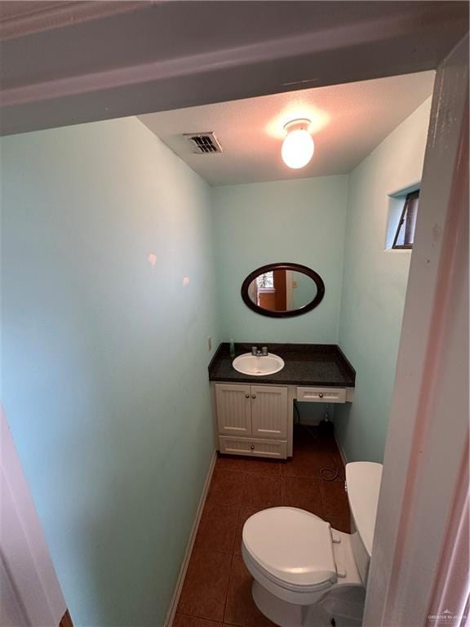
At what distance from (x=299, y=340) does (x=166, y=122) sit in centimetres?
188

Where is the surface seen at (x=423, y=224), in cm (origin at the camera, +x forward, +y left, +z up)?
(35, -27, 13)

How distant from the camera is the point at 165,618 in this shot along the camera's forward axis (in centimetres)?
119

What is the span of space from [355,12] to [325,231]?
1.92 m

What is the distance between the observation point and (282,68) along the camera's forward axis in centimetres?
31

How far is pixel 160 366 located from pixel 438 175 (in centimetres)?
114

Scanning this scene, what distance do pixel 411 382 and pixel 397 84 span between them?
3.64 feet

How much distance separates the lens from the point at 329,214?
6.56ft

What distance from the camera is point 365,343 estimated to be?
1.62 meters

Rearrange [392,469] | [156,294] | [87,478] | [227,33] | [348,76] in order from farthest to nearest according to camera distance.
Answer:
[156,294] → [87,478] → [392,469] → [348,76] → [227,33]

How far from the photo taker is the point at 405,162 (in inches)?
44.8

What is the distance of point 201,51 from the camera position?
11.7 inches

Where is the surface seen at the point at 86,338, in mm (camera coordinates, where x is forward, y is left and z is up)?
(727, 438, -74)

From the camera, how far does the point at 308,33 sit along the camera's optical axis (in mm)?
274

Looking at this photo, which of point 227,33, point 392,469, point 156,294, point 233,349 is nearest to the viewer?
point 227,33

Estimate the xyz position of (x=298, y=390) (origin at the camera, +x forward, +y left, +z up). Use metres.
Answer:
(1.90, -0.49, -0.60)

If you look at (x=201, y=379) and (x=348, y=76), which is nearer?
(x=348, y=76)

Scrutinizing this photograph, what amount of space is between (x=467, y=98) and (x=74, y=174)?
2.74ft

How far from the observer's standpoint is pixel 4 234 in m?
0.51

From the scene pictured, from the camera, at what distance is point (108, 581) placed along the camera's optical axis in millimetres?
803

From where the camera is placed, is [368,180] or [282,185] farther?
[282,185]

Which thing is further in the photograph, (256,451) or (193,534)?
(256,451)

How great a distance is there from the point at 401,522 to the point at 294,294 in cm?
191
